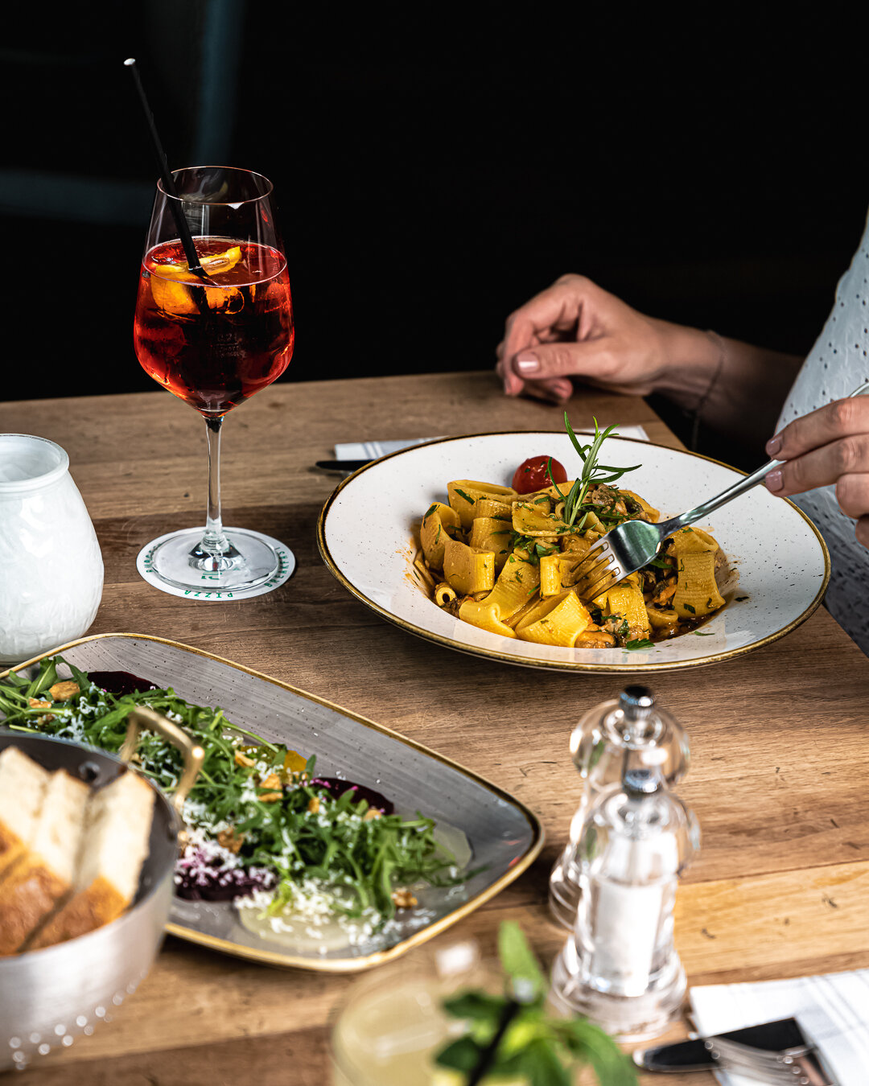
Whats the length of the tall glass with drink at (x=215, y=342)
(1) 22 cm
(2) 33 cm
1
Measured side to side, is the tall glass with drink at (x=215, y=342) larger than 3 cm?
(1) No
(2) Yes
2
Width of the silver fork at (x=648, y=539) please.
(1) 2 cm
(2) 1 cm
1
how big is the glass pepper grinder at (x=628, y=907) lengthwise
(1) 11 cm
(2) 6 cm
1
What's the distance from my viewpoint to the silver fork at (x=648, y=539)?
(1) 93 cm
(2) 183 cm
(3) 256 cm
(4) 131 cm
1
